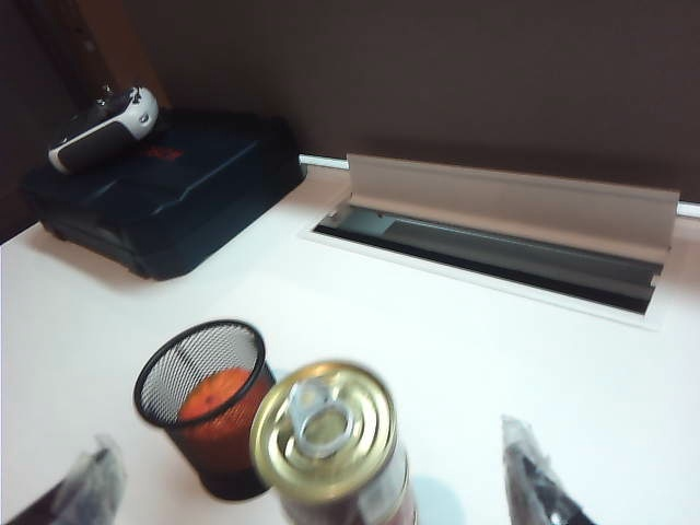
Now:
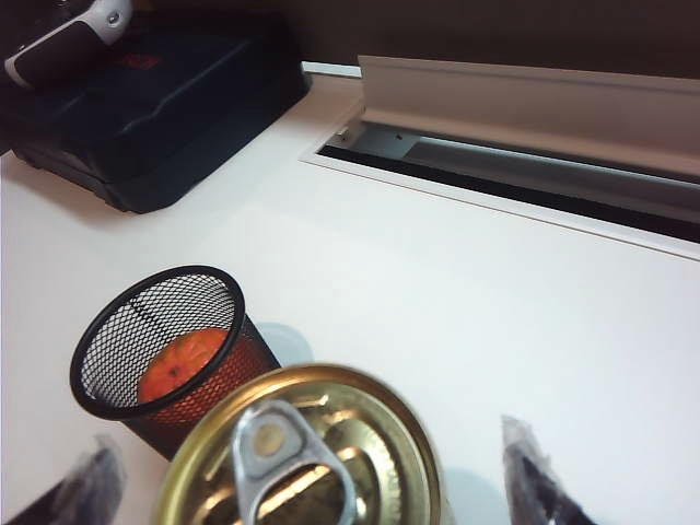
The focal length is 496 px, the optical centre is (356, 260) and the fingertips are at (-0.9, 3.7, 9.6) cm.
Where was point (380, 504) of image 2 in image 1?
[363, 431]
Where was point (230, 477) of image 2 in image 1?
[288, 416]
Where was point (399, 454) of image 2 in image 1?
[376, 405]
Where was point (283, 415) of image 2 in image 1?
[315, 384]
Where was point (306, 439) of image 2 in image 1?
[327, 396]
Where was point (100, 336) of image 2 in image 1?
[154, 371]
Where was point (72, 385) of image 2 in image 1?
[137, 405]
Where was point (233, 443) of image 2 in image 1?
[289, 399]
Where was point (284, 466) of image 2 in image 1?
[316, 408]
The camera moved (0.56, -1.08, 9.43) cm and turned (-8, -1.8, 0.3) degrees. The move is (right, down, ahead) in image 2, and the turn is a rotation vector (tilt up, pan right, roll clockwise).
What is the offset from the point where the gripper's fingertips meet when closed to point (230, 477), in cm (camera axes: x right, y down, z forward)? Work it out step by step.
Same point in image 1: (288, 416)
Lens distortion: small
Corrected for the turn = (288, 416) rotated by (8, 1.8, -0.3) degrees = (306, 343)
Shift in y = 343 - 477 = -134 px
Pixels from centre = 343 - 260 = 83 px
Depth = (focal length × move down - pixels from centre × move ahead) / shift = (496 × (-1.08) - 83 × 9.43) / (-134) = (-535.68 - 782.69) / (-134) = -1318.37 / (-134) = 9.8 cm
Right of the camera = (x - centre x) × depth / focal length = (230 - 356) × 9.8 / 496 = -2.5 cm
Down from the camera = (y - centre y) × depth / focal length = (477 - 260) × 9.8 / 496 = 4.3 cm
From the fingertips = (right, down, depth) - fingertips = (-2.5, 4.3, 9.8) - (-0.9, 3.7, 9.6) = (-1.6, 0.6, 0.2) cm
Between the fingers? yes
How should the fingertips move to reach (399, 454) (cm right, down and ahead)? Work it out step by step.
Same point in image 1: (376, 405)
Lens distortion: small
Corrected for the turn = (376, 405) rotated by (8, 1.8, -0.3) degrees = (391, 332)
Shift in y = 332 - 454 = -122 px
Pixels from centre = 332 - 260 = 72 px
Depth = (focal length × move down - pixels from centre × move ahead) / shift = (496 × (-1.08) - 72 × 9.43) / (-122) = (-535.68 - 678.96) / (-122) = -1214.64 / (-122) = 10.0 cm
Right of the camera = (x - centre x) × depth / focal length = (399 - 356) × 10.0 / 496 = 0.9 cm
Down from the camera = (y - centre y) × depth / focal length = (454 - 260) × 10.0 / 496 = 3.9 cm
From the fingertips = (right, down, depth) - fingertips = (0.9, 3.9, 10.0) - (-0.9, 3.7, 9.6) = (1.8, 0.2, 0.4) cm
Between the fingers? yes
